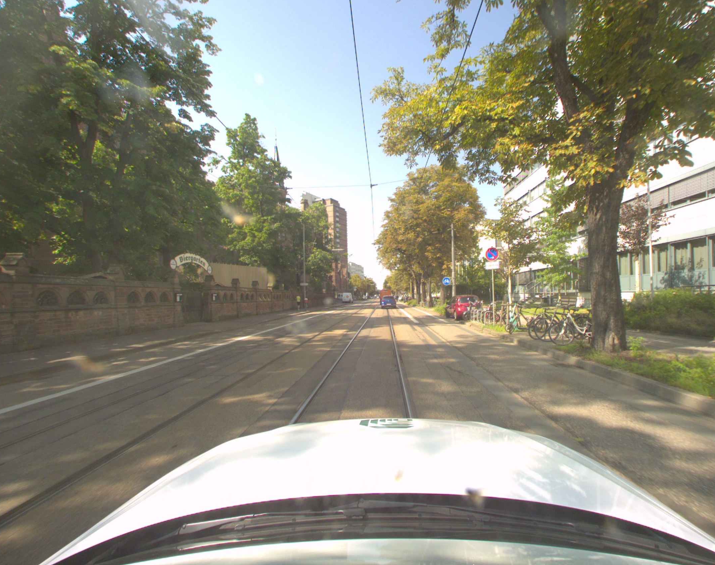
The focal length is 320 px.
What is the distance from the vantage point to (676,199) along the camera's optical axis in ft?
52.9

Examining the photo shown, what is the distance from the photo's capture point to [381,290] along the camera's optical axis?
177 feet

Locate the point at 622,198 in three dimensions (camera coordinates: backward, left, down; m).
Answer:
(-6.69, -5.76, -1.80)

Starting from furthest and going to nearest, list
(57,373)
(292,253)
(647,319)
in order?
(292,253), (647,319), (57,373)

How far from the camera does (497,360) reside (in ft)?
24.1

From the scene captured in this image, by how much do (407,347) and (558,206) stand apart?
5832 mm

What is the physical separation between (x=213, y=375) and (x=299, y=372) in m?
1.66

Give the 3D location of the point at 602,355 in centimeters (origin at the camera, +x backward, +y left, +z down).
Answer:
(-642, -519, 152)

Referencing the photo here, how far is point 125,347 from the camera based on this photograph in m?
11.0

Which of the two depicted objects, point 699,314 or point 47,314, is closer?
point 699,314

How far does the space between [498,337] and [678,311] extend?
5783mm

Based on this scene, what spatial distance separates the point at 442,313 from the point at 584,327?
51.4 feet

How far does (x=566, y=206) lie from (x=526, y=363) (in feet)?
16.6

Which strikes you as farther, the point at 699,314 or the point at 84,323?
the point at 84,323

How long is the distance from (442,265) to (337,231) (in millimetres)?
26185

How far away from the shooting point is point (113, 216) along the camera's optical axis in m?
17.0

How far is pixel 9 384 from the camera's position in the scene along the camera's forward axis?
718 cm

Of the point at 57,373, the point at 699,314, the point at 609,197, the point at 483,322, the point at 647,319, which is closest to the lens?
the point at 609,197

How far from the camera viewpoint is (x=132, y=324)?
1451cm

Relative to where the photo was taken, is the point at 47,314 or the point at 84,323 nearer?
the point at 47,314

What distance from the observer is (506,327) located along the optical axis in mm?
12094

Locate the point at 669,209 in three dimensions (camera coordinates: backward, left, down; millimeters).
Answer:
(-16387, -16825, -3866)

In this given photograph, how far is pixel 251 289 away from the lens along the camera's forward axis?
2715 cm
